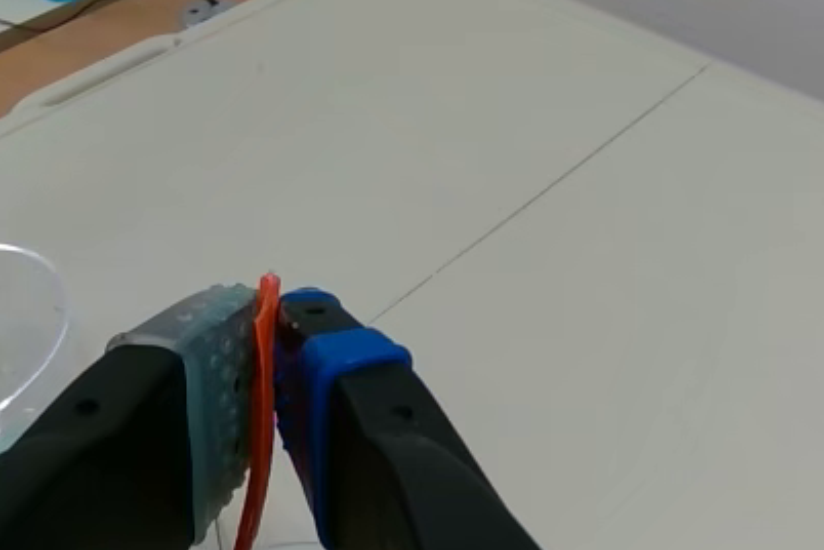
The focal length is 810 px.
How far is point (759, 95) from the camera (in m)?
0.482
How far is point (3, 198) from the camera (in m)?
0.438
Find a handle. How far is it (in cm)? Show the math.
Location: (54, 95)
Opposite edges: (22, 110), (178, 36)
Apparent size = √((178 − 22)² + (110 − 36)²) = 173 px
Real size ≈ 11.7 cm
Depth = focal length × real size / apparent size = 810 × 11.7 / 173 = 54.8 cm
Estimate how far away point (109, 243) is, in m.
0.418
